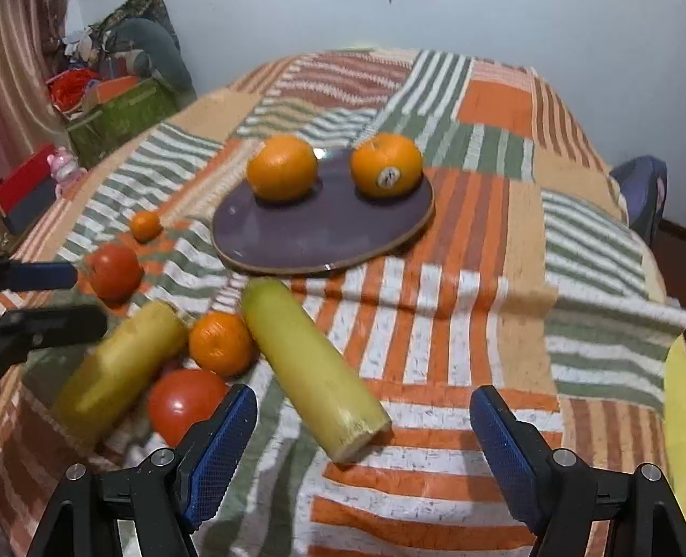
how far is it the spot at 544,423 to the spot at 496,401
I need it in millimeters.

72 mm

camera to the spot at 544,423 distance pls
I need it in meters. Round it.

0.13 m

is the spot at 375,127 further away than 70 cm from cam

no

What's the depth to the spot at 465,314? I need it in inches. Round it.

8 in

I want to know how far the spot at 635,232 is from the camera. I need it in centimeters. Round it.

92 cm

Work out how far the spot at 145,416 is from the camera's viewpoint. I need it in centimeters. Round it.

16 cm

